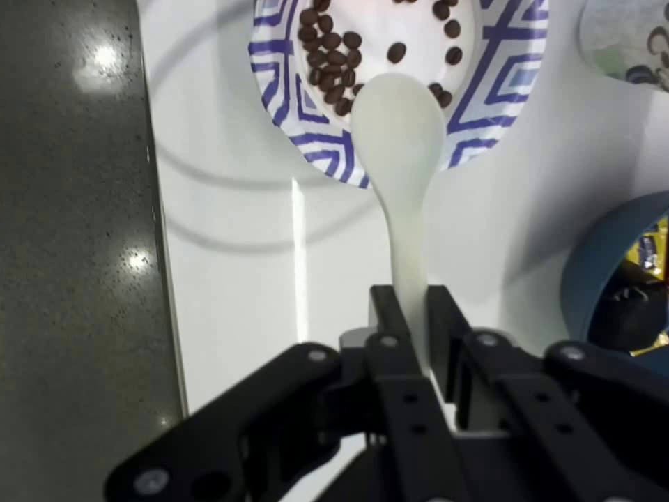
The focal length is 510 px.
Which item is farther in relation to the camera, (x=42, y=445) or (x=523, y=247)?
(x=42, y=445)

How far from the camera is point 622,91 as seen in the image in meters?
0.323

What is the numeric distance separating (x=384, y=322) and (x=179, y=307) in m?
0.207

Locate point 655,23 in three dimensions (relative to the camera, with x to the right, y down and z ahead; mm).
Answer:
(146, -103, 237)

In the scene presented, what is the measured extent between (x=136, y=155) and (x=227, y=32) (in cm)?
92.4

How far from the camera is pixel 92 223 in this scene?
1142 millimetres

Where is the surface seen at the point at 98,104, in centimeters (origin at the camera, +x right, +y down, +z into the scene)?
(-49.2, -30.4, 105.5)

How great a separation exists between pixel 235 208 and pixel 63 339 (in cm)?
113.6

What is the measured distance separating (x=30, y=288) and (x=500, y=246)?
1.165 meters

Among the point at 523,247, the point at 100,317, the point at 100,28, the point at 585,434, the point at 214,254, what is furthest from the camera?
the point at 100,317

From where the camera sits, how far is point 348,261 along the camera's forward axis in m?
0.331

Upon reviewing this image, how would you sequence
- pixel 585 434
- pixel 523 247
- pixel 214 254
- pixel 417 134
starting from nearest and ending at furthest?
pixel 585 434 < pixel 417 134 < pixel 214 254 < pixel 523 247

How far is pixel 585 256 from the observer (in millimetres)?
345

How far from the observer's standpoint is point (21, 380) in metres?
1.251

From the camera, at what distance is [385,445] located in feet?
0.287

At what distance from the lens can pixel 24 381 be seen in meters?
1.254

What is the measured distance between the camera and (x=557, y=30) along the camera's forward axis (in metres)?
0.301

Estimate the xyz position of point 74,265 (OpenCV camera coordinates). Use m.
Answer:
(-0.604, 0.033, 1.170)

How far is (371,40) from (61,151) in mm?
1004

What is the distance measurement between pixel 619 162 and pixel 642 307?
96 millimetres

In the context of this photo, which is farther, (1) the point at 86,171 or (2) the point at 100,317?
(2) the point at 100,317

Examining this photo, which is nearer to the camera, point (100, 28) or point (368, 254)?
point (368, 254)

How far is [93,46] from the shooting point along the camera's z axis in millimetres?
1013
